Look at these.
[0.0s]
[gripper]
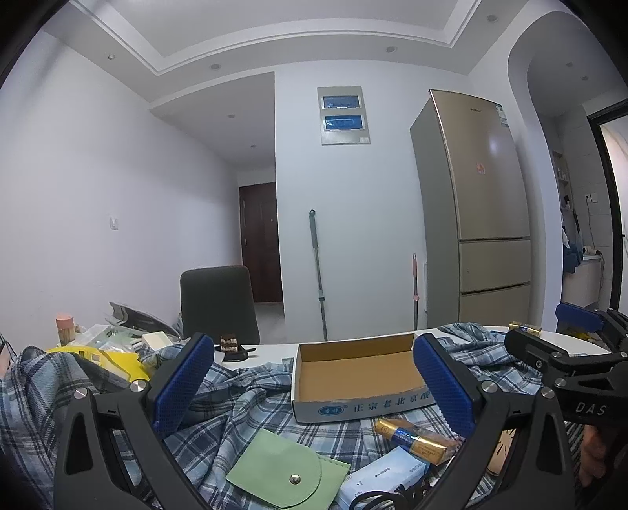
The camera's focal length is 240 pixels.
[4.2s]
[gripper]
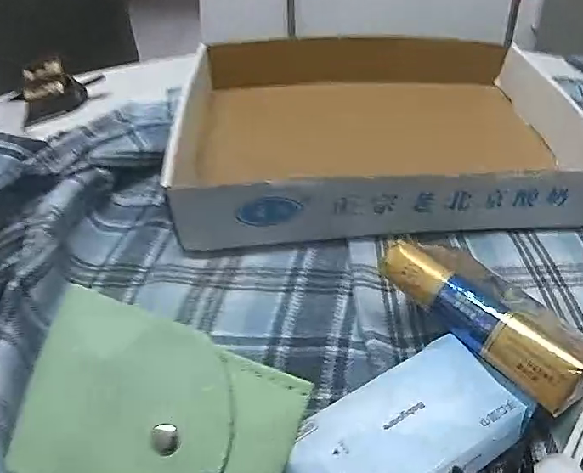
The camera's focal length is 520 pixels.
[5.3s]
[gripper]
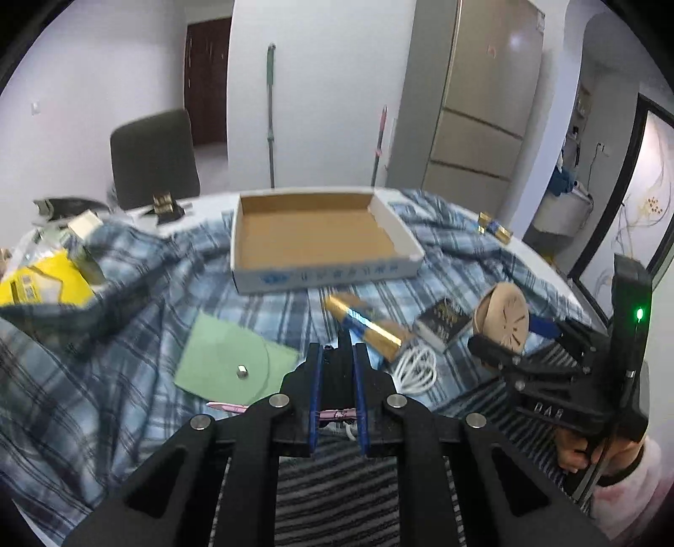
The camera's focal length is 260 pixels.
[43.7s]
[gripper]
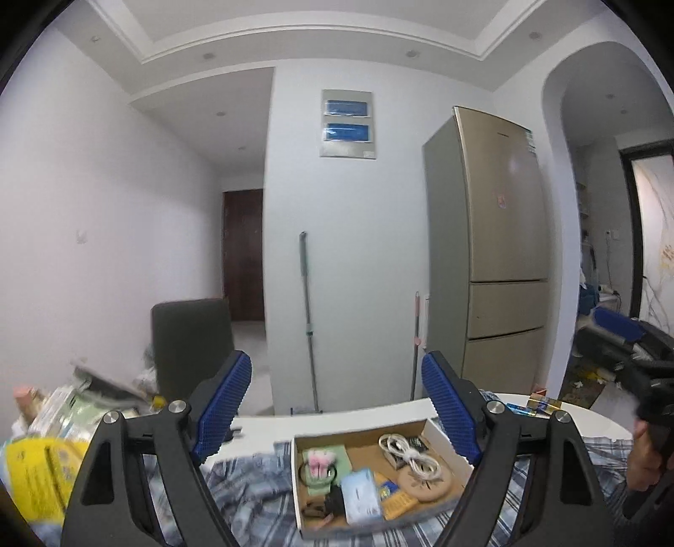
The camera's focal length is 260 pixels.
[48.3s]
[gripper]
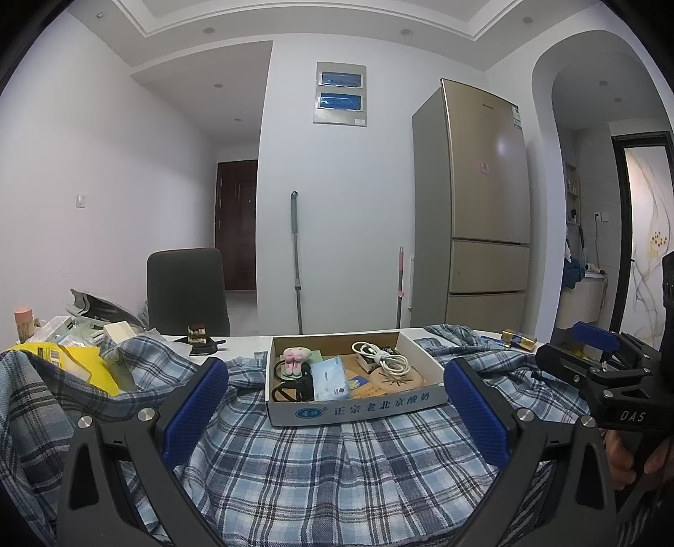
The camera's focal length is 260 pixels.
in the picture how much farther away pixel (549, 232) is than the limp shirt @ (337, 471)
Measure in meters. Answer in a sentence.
Seen from the camera, pixel (549, 232) lies further off than the limp shirt @ (337, 471) by about 0.96 meters.
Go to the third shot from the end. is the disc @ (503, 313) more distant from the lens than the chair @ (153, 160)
No.
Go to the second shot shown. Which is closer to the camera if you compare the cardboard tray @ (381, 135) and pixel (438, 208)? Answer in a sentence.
In the comparison between the cardboard tray @ (381, 135) and pixel (438, 208), the closer to the camera is pixel (438, 208).
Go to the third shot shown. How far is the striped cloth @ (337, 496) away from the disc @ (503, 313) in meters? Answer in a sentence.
The Euclidean distance from the striped cloth @ (337, 496) to the disc @ (503, 313) measures 0.18 meters.
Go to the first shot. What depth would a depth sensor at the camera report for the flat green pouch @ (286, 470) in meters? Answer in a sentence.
Looking through the camera, the flat green pouch @ (286, 470) is about 0.16 meters away.
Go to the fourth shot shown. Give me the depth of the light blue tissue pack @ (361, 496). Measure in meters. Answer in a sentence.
The light blue tissue pack @ (361, 496) appears at a camera distance of 0.23 meters.
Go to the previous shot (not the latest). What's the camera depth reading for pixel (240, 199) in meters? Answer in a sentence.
From the lens, pixel (240, 199) is about 3.82 meters away.
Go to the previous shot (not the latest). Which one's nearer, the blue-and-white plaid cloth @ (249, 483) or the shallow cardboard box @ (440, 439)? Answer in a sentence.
Between the shallow cardboard box @ (440, 439) and the blue-and-white plaid cloth @ (249, 483), the nearer to the camera turns out to be the blue-and-white plaid cloth.
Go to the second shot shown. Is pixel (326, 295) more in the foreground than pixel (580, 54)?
Yes.
